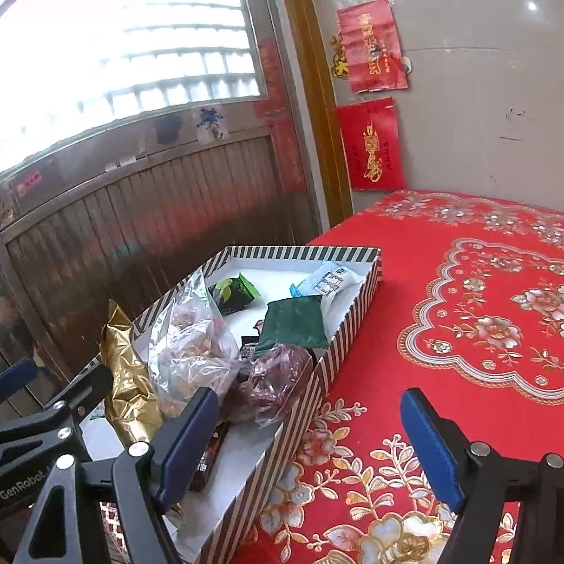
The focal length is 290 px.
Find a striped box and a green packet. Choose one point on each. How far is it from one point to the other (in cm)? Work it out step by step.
Striped box: pixel (218, 549), depth ~ 10.1 cm
Green packet: pixel (233, 294), depth ~ 31.1 cm
Gap in the image plane ~ 14.5 cm
Depth gap = 31.1 - 10.1 = 21.0 cm
Distance = sqrt(gap in the image plane**2 + depth gap**2) = sqrt(14.5**2 + 21.0**2) = 25.5 cm
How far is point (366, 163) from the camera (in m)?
0.70
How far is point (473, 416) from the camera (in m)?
0.16
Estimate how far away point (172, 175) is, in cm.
43.4
